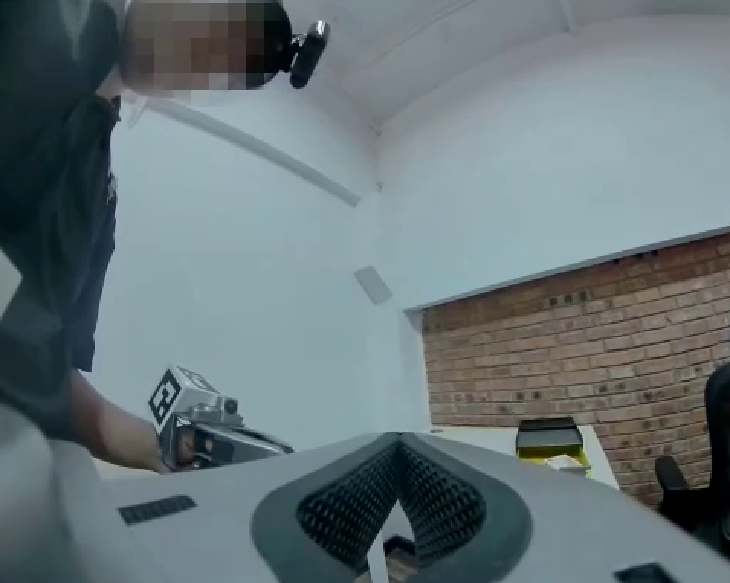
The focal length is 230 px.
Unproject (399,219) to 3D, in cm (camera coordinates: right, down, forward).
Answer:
(21.1, -47.0, 146.3)

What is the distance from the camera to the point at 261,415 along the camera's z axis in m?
0.769

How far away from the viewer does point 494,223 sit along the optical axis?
3.245ft

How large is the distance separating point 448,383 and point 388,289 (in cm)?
62.0

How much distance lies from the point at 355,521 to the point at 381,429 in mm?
1206

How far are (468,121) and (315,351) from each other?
64.20 inches

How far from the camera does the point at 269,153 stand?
1.098 m

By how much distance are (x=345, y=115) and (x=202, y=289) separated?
1.668m

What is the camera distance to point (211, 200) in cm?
85.9

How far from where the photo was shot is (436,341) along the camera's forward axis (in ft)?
4.098

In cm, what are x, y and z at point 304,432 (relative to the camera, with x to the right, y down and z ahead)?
(-27.0, 57.3, 85.2)

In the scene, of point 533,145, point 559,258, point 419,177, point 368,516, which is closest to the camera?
point 368,516

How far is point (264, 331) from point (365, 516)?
35.77 inches

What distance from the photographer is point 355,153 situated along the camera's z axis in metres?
1.580

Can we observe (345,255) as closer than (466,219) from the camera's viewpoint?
No

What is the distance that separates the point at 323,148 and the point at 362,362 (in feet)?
4.233

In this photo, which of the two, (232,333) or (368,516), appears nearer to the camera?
(368,516)

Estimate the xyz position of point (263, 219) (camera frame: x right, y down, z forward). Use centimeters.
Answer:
(-45.4, -32.6, 101.2)

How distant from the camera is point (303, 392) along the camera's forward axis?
0.911 m

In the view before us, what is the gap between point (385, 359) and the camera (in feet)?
3.937

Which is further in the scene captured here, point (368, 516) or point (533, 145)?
point (533, 145)

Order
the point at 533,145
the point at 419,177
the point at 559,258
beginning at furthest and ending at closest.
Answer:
the point at 419,177
the point at 533,145
the point at 559,258

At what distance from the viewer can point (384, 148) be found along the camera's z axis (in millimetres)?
1792
